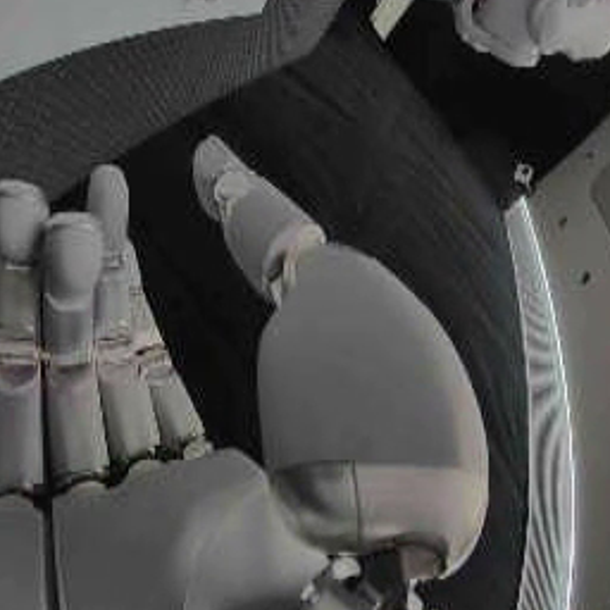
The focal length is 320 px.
Input: Is the surface at 184,89 at a shallower depth than the surface at 165,1?
Output: No
Input: Is the surface at 291,89 more in the foreground than the surface at 177,27?
Output: No
Input: What's the range from the camera to the surface at 146,115? Answer in cm. Use a full sentence.
Output: The estimated depth of the surface at 146,115 from the camera is 25.9 centimeters.
Input: Distance of the surface at 184,22 from the lens? Answer in cm. Use a full sentence.
Output: In this image, the depth of the surface at 184,22 is roughly 20.3 centimeters.
Input: Depth estimate for the surface at 451,227, please. Answer in cm. Use a full sentence.
Output: Relative to the camera, the surface at 451,227 sits at a depth of 166.4 centimeters.
